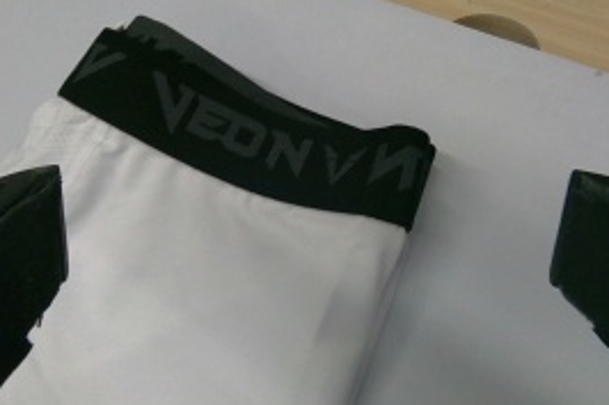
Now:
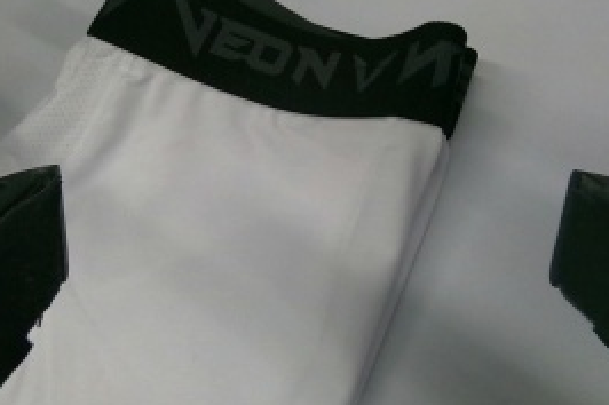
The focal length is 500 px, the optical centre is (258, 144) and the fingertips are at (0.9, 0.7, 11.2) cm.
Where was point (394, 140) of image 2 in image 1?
[363, 239]
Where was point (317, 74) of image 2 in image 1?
[289, 160]
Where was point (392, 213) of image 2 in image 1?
[358, 307]
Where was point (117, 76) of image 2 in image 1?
[91, 145]
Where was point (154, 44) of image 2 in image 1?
[130, 116]
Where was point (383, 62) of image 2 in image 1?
[353, 157]
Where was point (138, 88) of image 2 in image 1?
[112, 158]
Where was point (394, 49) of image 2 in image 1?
[364, 144]
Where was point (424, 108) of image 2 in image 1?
[391, 209]
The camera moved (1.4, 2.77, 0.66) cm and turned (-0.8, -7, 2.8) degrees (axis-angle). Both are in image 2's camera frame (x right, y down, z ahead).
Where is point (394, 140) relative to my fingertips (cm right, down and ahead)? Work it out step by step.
Match in image 1: (363, 239)
Lens distortion: small
With the camera's turn undone = (363, 239) rotated by (0.8, 7, -2.8) degrees = (433, 228)
Parallax in y = 228 - 140 = 88 px
Pixels from centre = 228 - 144 = 84 px
Depth = (focal length * move down - pixels from centre * move ahead) / parallax = (500 * 2.77 - 84 * 0.66) / 88 = (1385 - 55.44) / 88 = 1329.56 / 88 = 15.1 cm
Right of the camera = (x - centre x) * depth / focal length = (394 - 258) * 15.1 / 500 = 4.1 cm
Down from the camera = (y - centre y) * depth / focal length = (140 - 144) * 15.1 / 500 = -0.1 cm
From the fingertips = (right, down, depth) - fingertips = (4.1, -0.1, 15.1) - (0.9, 0.7, 11.2) = (3.2, -0.8, 3.9) cm
Between the fingers? no
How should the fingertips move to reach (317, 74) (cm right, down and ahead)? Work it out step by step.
Match in image 1: (289, 160)
Lens distortion: small
With the camera's turn undone = (289, 160) rotated by (0.8, 7, -2.8) degrees = (352, 150)
Parallax in y = 150 - 74 = 76 px
Pixels from centre = 150 - 144 = 6 px
Depth = (focal length * move down - pixels from centre * move ahead) / parallax = (500 * 2.77 - 6 * 0.66) / 76 = (1385 - 3.96) / 76 = 1381.04 / 76 = 18.2 cm
Right of the camera = (x - centre x) * depth / focal length = (317 - 258) * 18.2 / 500 = 2.1 cm
Down from the camera = (y - centre y) * depth / focal length = (74 - 144) * 18.2 / 500 = -2.5 cm
From the fingertips = (right, down, depth) - fingertips = (2.1, -2.5, 18.2) - (0.9, 0.7, 11.2) = (1.2, -3.2, 7.0) cm
Between the fingers? no
